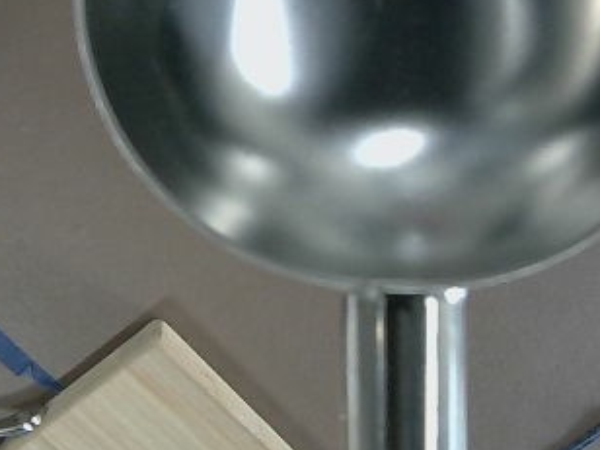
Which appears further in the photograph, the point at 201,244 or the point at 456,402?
the point at 201,244

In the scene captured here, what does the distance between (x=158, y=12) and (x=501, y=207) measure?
5.4 centimetres

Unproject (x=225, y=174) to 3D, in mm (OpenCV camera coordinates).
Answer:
(-10, -7, 124)

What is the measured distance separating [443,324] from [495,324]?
29.6 cm

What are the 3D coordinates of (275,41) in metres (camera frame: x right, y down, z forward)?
(-0.003, -0.024, 0.118)

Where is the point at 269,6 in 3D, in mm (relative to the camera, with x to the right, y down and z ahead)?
(-4, -29, 117)

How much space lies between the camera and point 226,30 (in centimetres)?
11.9

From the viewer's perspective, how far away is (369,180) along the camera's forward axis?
0.120 metres

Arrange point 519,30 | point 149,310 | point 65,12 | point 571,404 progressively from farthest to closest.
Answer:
point 571,404 → point 149,310 → point 65,12 → point 519,30

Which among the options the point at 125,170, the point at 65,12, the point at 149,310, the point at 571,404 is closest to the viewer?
the point at 65,12

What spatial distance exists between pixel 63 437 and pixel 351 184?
29.2 centimetres

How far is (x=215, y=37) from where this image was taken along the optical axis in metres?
0.120

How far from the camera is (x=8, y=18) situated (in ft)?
1.071

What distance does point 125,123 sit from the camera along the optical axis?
12.9 centimetres

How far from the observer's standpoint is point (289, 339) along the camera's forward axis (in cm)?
39.2

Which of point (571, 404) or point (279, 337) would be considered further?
point (571, 404)

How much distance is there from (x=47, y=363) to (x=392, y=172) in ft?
0.968

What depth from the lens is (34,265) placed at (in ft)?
1.197

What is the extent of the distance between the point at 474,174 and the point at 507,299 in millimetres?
289

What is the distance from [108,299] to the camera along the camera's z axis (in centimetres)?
37.4

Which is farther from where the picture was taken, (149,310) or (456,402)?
(149,310)

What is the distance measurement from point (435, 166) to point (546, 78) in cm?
1.9

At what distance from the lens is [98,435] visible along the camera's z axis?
378 mm
